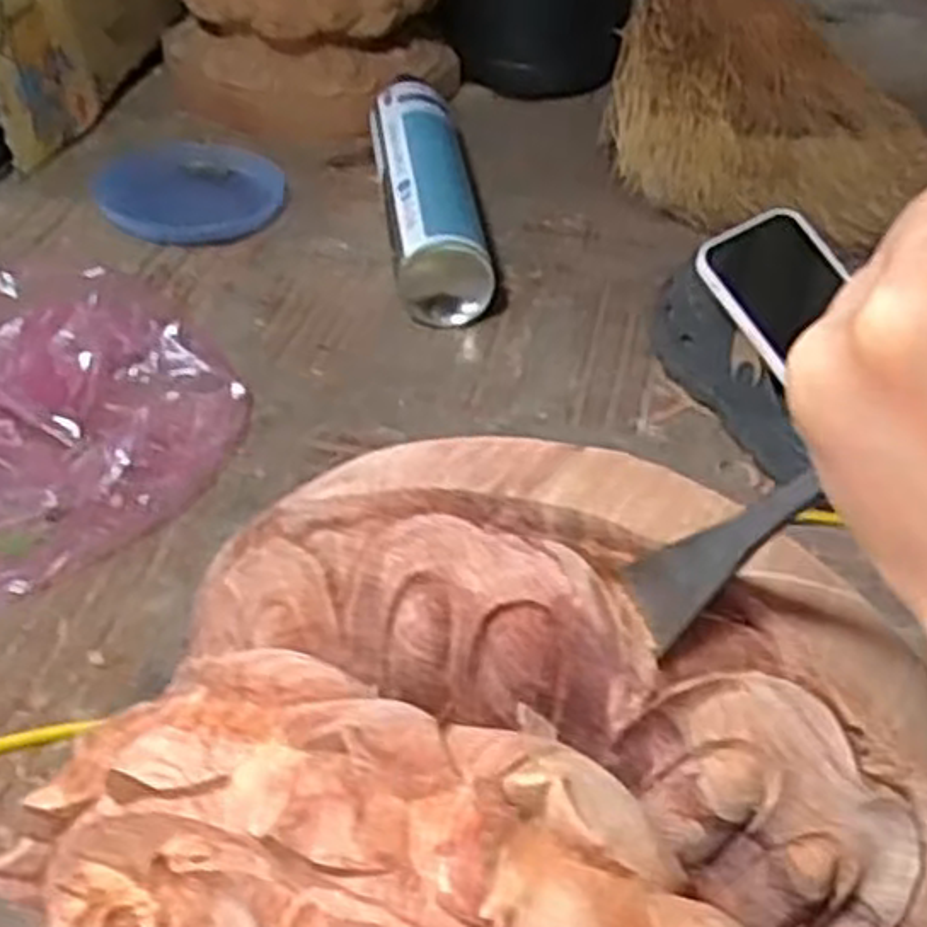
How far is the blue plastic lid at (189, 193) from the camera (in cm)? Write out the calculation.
Opposite edges: (91, 190), (287, 190)
True size ≈ 15.2 cm
Size in the image = 287 - 91 = 196 px
Focal length ≈ 1170 px
Depth = focal length * true size / size in the image = 1170 * 15.2 / 196 = 90.7 cm
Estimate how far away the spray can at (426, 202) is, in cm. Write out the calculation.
Opposite edges: (399, 76), (464, 327)
True size ≈ 19.0 cm
Size in the image = sqrt((464 - 399)^2 + (327 - 76)^2) = 259 px
Depth = focal length * true size / size in the image = 1170 * 19.0 / 259 = 85.8 cm
